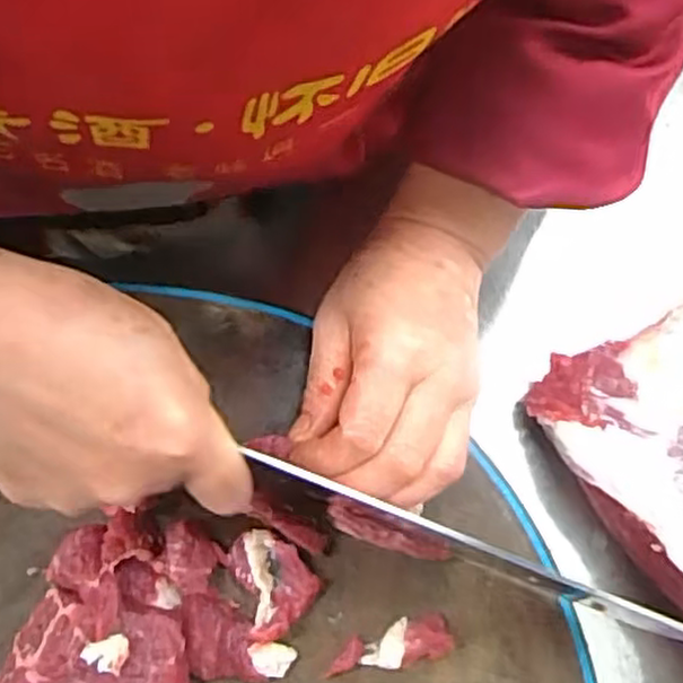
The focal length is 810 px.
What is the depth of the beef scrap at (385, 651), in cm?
33.1
